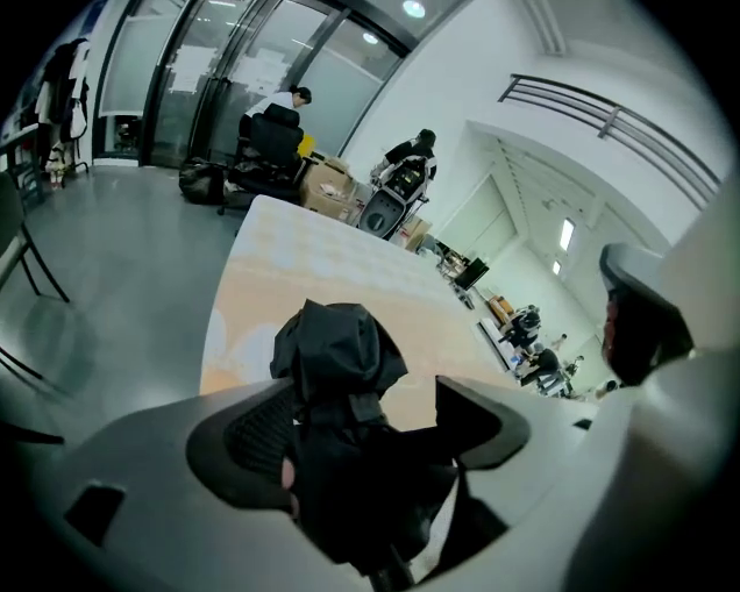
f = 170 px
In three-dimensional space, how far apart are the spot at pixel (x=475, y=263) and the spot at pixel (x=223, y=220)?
542.8 centimetres.
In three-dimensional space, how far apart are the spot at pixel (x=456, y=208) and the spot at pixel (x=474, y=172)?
73.7 centimetres.
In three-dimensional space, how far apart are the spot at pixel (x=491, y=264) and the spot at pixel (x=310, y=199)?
590.8 centimetres.
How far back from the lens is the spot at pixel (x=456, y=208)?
294.8 centimetres.
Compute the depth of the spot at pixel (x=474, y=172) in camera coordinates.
242.3 centimetres.
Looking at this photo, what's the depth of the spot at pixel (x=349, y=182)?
175.9 centimetres.
